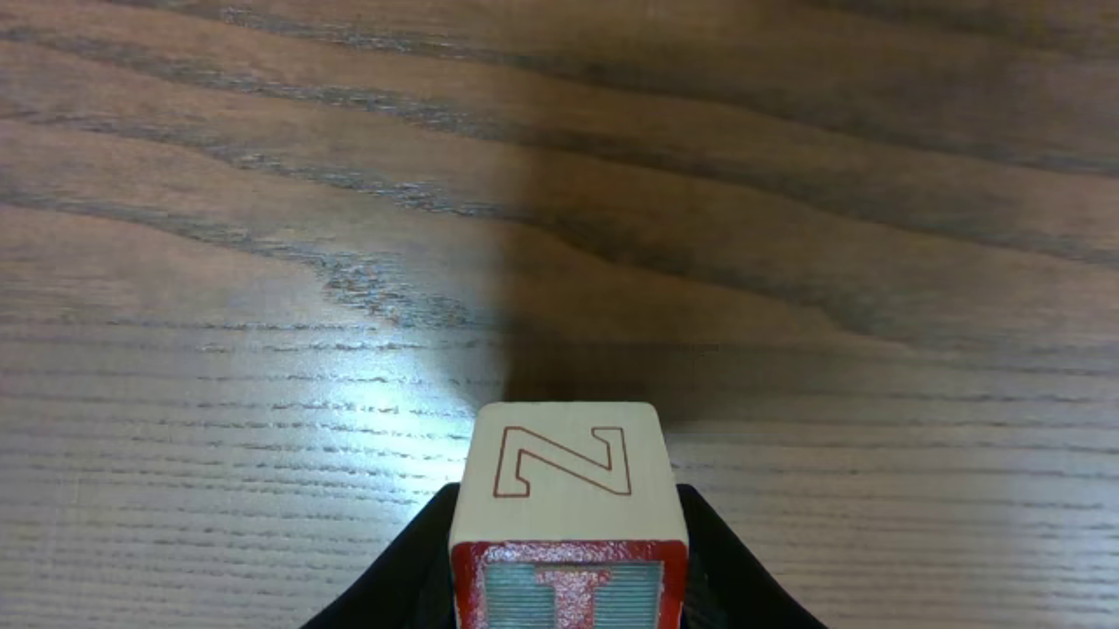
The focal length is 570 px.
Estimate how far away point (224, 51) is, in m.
0.09
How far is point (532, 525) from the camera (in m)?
0.07
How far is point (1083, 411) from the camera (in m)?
0.11
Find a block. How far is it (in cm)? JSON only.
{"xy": [569, 532], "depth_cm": 7.0}
